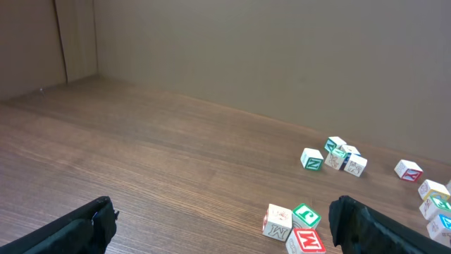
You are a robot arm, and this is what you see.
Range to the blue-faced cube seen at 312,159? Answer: approximately 43.0 centimetres
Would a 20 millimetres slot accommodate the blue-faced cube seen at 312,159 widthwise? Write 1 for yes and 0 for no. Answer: 0
